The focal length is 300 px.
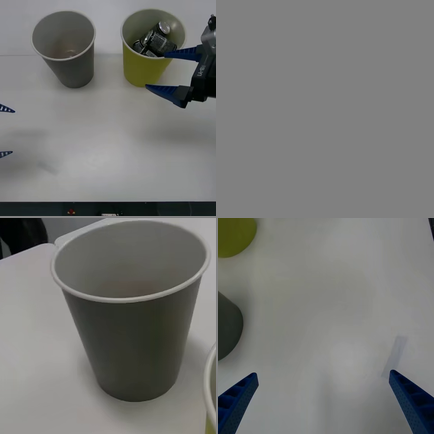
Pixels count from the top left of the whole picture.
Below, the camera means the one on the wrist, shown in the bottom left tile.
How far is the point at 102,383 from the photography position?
51.2 centimetres

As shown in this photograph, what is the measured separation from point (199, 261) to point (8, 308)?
0.49 meters

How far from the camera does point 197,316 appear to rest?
64.2 cm

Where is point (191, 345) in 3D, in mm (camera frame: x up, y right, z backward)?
(-38, 161, -582)

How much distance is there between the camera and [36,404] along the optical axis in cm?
51.2

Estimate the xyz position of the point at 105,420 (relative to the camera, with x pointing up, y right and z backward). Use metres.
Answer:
(-0.154, -0.004, -0.474)

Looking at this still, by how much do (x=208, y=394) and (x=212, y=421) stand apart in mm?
23

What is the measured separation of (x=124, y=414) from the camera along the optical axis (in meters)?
0.48

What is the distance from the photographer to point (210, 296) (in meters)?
0.69

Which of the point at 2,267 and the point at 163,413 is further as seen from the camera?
the point at 2,267

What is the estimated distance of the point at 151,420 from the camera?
465 mm

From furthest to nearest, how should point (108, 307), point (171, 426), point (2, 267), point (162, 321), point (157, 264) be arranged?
point (2, 267) > point (157, 264) > point (171, 426) > point (162, 321) > point (108, 307)

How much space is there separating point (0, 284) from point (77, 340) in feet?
1.07

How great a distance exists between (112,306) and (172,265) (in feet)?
0.60

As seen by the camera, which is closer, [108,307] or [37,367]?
[108,307]

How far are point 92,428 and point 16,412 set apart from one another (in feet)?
0.46

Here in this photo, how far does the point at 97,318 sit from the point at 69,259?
0.417ft

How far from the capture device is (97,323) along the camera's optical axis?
379 millimetres

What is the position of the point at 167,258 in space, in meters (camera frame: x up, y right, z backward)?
(0.103, 0.092, -0.486)

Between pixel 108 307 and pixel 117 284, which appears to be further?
pixel 117 284

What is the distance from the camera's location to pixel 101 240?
491 mm

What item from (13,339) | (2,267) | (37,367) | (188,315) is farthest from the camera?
(2,267)

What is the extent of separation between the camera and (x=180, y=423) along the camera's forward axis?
1.494 feet
